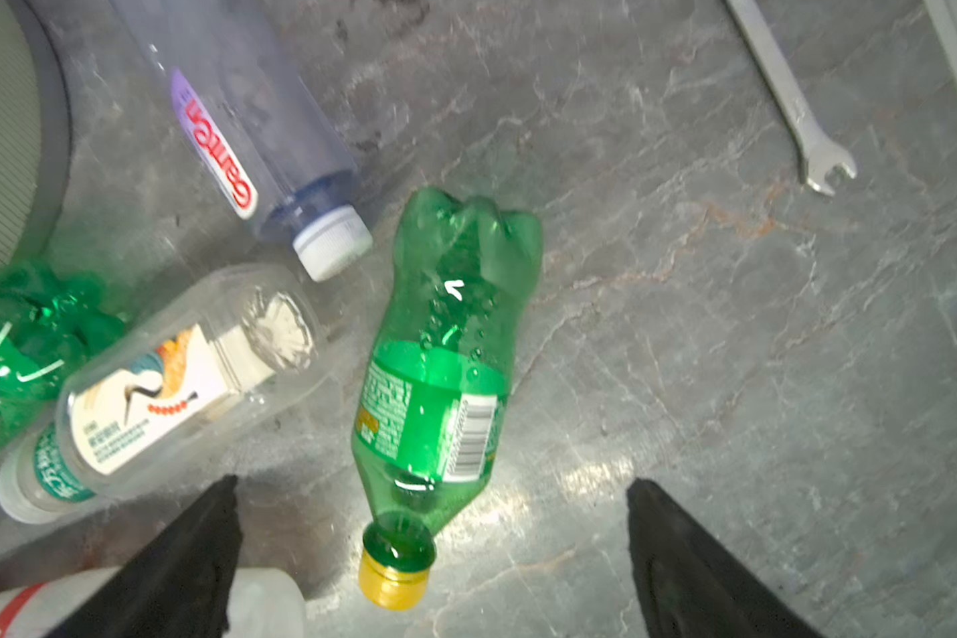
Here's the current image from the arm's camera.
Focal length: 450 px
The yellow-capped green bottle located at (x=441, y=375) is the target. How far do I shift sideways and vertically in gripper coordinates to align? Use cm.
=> Go 0.1 cm left and 2.6 cm down.
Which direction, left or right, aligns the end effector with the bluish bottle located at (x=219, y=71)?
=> Should be left.
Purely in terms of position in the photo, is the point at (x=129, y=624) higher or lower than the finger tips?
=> The point at (x=129, y=624) is lower in the photo.
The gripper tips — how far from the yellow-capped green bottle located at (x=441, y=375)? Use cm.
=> That's about 7.5 cm.
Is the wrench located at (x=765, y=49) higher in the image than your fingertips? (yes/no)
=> Yes.
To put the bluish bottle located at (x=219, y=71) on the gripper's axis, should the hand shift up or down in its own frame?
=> Shift up.
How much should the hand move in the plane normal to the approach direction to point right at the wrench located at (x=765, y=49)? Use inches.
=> The gripper should go 6.0 in right and 2.9 in up.
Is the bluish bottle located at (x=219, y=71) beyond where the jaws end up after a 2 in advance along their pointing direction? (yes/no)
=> Yes.
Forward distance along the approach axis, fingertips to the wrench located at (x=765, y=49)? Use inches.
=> 6.6 in or so.
